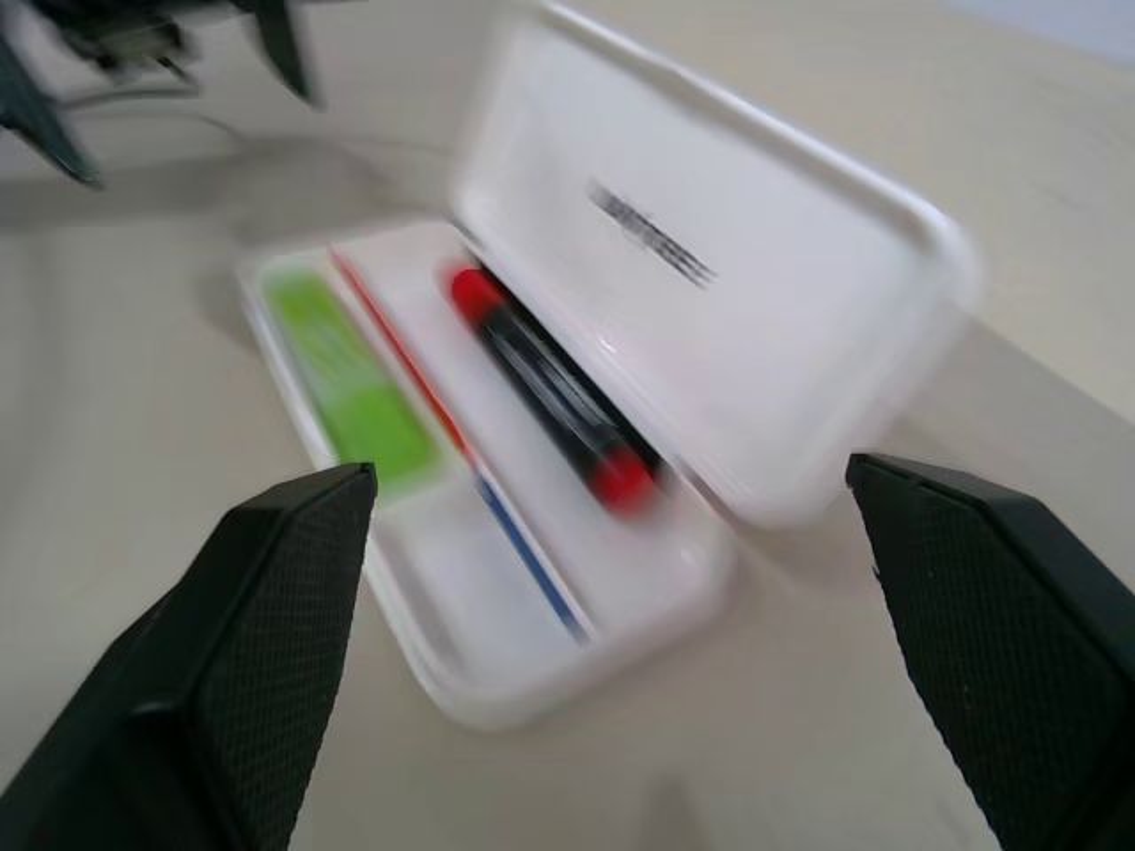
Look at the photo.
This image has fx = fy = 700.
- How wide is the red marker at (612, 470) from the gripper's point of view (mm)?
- About 17mm, judging by the image.
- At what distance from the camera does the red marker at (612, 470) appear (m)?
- Roughly 0.205m from the viewpoint.
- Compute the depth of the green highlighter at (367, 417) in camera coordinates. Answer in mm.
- Depth: 222mm.
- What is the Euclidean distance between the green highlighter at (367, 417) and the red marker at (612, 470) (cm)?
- Around 8.0cm, point to point.
